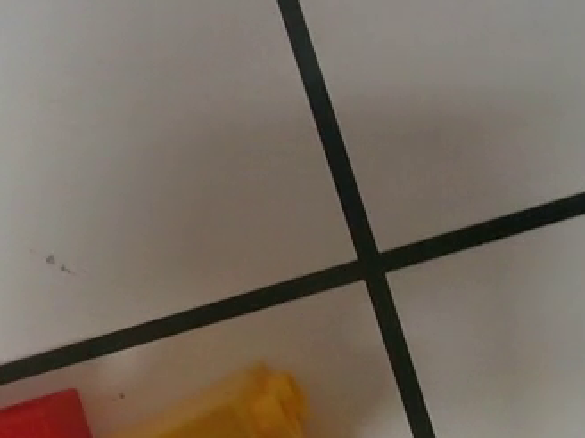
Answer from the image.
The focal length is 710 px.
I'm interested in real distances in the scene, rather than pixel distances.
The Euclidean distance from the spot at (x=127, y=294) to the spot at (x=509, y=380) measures 2.9 inches.
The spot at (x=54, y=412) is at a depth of 5.0 inches.
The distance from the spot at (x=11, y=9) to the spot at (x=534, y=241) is 4.4 inches.
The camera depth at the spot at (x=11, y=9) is 5.5 inches.
